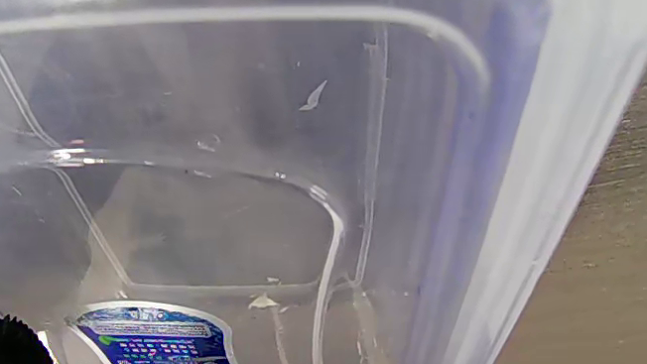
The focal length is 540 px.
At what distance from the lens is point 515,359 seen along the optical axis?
0.284m

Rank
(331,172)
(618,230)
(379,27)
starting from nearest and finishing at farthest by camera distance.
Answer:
(379,27) < (331,172) < (618,230)

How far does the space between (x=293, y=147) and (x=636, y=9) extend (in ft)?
0.230

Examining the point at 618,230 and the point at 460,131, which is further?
the point at 618,230

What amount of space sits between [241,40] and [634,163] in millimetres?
129

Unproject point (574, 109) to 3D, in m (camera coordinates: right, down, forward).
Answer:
(0.053, -0.015, 0.129)

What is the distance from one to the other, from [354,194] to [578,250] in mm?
108

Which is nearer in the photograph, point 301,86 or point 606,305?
point 301,86

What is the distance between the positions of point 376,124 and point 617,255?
136 mm

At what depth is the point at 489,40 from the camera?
11.6 centimetres

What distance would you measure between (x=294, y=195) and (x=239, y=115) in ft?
0.088

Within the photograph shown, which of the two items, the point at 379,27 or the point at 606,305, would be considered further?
the point at 606,305

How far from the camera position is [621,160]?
17.1 centimetres

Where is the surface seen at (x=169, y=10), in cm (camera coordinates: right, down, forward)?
(-3.0, -3.3, 10.5)

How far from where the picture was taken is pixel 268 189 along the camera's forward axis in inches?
5.36

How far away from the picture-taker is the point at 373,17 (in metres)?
0.111

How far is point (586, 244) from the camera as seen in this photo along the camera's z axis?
206 millimetres

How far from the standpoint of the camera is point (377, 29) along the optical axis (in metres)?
0.112

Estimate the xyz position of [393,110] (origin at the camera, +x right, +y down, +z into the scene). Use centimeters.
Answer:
(1.5, -1.5, 12.5)

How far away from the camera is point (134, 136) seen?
0.402 ft

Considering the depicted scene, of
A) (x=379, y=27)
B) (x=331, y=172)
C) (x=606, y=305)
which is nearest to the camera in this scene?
(x=379, y=27)

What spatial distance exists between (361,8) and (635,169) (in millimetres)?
115

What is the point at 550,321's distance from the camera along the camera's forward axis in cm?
25.5
